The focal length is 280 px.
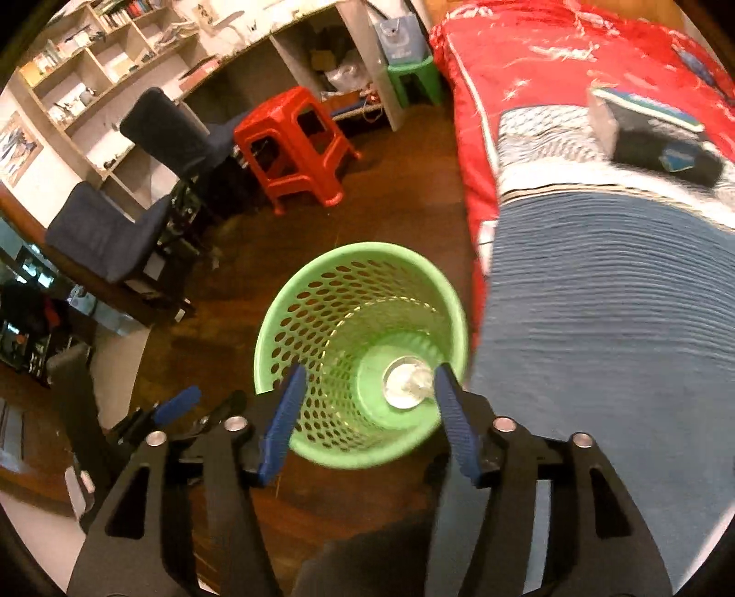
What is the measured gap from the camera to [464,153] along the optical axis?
332 millimetres

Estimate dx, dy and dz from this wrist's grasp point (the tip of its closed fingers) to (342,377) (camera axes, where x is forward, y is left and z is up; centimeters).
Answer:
(37.5, 5.3, -11.3)

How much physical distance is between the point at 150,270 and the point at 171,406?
1.443 m

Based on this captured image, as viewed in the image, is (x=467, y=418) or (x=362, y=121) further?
(x=362, y=121)

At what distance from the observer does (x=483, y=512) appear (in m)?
0.124

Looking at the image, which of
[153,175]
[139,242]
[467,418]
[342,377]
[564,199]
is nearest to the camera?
[467,418]

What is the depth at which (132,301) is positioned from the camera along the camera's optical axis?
3.747ft

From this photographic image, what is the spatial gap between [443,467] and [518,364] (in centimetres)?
48.1

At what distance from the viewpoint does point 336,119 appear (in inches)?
49.23

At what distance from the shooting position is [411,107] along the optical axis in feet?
4.408

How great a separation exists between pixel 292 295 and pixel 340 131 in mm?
1026

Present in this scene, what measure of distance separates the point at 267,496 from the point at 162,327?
109.4 cm

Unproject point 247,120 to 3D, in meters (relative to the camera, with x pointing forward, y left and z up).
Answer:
(0.907, 0.496, 0.711)

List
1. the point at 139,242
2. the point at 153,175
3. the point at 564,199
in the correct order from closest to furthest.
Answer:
1. the point at 564,199
2. the point at 139,242
3. the point at 153,175

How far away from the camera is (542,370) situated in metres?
0.148

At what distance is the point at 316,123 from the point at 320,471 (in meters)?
1.446

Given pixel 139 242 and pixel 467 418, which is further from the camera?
pixel 139 242

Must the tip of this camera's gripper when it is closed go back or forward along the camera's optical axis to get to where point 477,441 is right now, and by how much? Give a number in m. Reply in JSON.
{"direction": "back", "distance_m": 0.061}

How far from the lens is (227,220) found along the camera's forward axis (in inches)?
56.42

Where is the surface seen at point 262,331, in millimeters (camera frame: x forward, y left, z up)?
(366, 148, -48)

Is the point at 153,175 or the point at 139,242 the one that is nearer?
the point at 139,242

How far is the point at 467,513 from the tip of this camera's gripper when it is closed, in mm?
117

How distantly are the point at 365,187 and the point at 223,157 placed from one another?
0.676 metres

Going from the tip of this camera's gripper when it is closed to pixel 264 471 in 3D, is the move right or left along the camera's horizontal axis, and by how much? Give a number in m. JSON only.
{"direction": "left", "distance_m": 0.028}

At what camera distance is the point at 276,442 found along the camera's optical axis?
0.071 m

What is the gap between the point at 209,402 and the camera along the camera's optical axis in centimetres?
87.5

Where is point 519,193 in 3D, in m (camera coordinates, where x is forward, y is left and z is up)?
(0.222, -0.137, 0.094)
